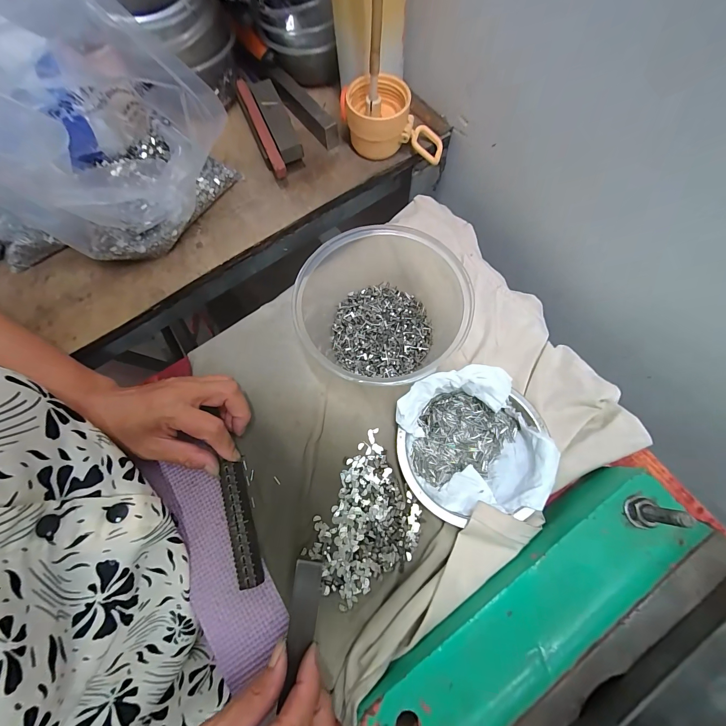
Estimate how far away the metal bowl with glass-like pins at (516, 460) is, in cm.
26.5
